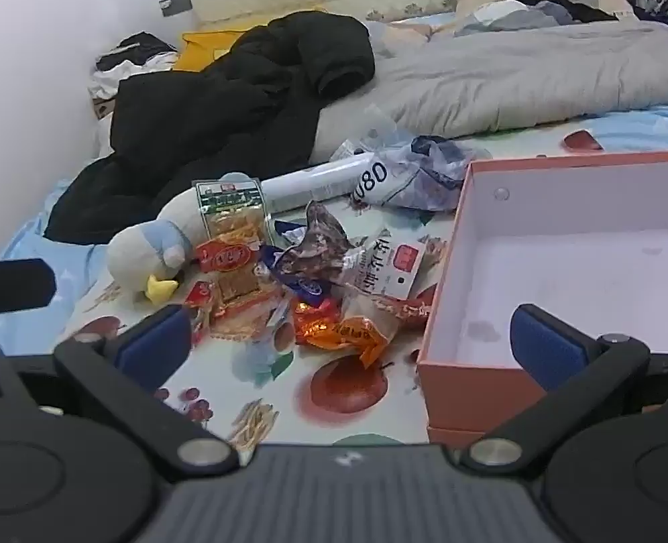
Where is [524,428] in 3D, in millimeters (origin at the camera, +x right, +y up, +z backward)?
(26, -23, -64)

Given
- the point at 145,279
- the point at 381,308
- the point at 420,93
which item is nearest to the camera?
the point at 381,308

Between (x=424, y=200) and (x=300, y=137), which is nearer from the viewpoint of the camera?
(x=424, y=200)

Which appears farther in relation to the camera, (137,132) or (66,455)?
(137,132)

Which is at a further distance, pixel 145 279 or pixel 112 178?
pixel 112 178

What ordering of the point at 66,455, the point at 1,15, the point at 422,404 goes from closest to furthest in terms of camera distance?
the point at 66,455, the point at 422,404, the point at 1,15

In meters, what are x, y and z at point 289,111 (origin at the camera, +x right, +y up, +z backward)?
(-0.092, 0.321, -0.962)

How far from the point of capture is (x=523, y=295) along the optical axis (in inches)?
21.86

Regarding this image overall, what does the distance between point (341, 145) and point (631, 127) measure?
0.558 metres

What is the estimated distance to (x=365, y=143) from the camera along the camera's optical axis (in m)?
0.890

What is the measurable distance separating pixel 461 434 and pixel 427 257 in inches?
12.13

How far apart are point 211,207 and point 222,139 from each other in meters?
0.254

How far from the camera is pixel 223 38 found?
189.1 centimetres

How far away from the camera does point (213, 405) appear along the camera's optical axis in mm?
539

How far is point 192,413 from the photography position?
1.750 ft

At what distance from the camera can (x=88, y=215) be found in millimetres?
930

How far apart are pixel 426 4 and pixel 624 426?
7.076 ft

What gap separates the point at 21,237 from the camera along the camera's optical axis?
3.376ft

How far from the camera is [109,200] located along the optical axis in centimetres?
93.2

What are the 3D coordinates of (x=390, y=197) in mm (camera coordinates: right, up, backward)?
(86, 114, -754)

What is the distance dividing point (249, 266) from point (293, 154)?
11.95 inches

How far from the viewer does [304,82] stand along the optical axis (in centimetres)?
99.4
